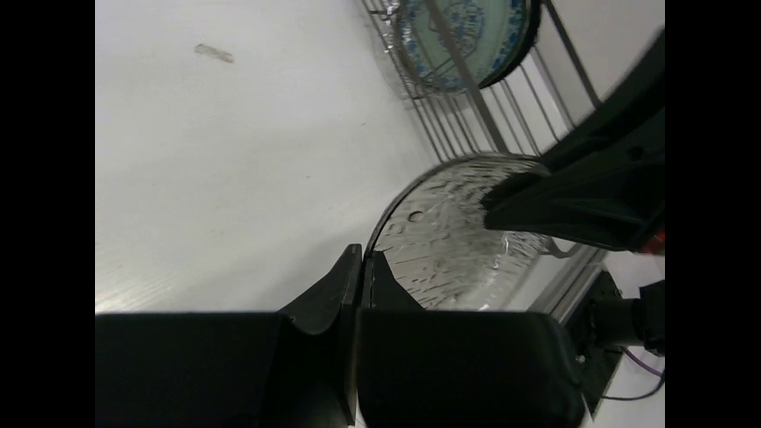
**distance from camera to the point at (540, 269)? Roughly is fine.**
0.48 m.

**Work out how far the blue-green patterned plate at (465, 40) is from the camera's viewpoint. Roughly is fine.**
0.37 m.

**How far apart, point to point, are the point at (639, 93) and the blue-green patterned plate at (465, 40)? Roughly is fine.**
0.24 m.

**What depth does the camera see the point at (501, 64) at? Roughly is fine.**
0.37 m.

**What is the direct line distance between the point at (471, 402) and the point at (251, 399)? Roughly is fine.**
0.02 m.

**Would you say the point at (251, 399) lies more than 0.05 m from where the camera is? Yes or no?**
No.

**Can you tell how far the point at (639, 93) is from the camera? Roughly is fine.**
0.16 m.

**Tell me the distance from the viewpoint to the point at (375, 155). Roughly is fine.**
0.37 m.

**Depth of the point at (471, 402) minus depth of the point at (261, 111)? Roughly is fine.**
-0.28 m.

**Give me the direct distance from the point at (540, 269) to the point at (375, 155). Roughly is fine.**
0.29 m.

